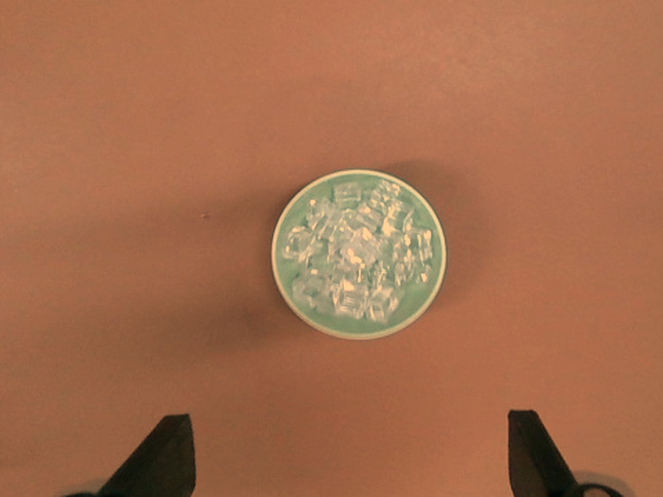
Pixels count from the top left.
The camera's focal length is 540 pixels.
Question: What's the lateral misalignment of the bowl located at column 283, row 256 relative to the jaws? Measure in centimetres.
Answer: 6.8cm to the left.

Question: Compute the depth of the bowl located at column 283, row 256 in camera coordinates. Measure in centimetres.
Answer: Around 42.3cm.

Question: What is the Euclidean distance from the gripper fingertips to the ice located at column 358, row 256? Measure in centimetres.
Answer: Around 26.7cm.

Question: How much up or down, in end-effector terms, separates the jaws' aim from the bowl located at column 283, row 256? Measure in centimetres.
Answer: 0.7cm up.

